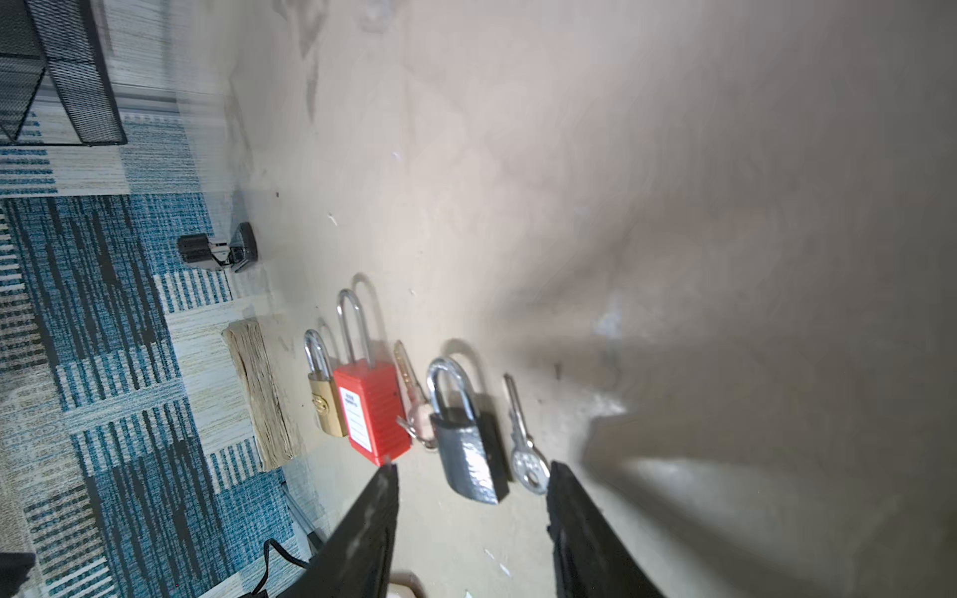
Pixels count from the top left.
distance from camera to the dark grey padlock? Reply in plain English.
It's 0.122 meters away.
